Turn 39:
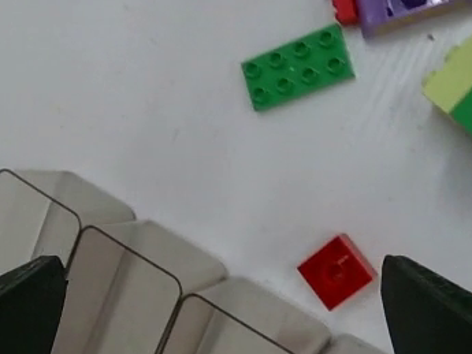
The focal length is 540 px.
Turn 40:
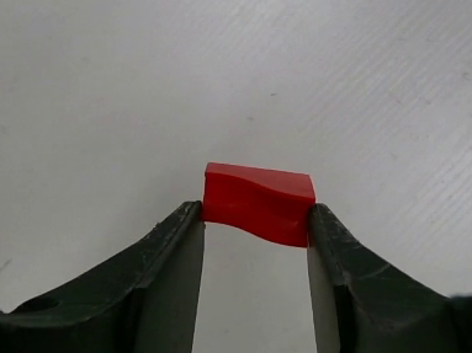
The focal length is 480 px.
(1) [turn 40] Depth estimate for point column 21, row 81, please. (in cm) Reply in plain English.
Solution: Looking through the camera, point column 21, row 81 is about 22.4 cm away.
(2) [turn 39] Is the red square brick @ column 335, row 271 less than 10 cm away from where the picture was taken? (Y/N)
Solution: N
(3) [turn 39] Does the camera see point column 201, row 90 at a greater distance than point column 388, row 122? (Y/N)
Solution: Y
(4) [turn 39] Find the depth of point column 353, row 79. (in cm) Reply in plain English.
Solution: Point column 353, row 79 sits 31.5 cm from the camera.
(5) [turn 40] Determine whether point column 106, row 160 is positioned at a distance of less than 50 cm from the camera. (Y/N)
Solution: Y
